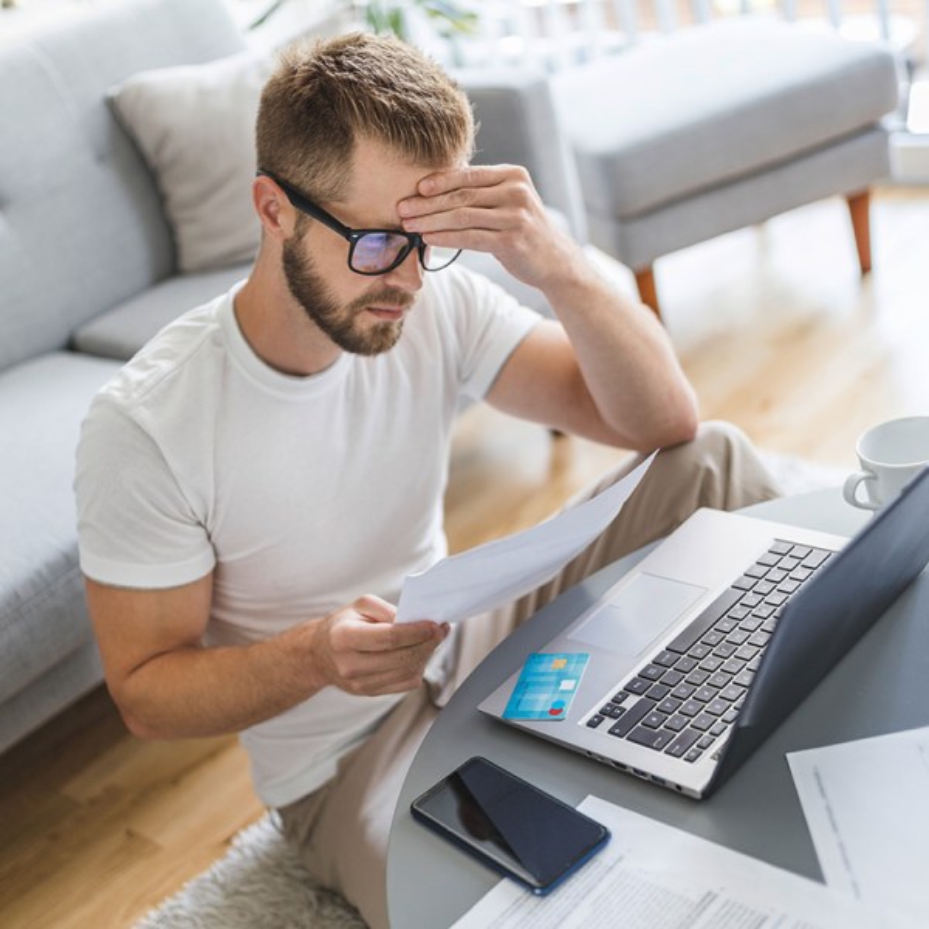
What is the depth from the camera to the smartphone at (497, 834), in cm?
92.4
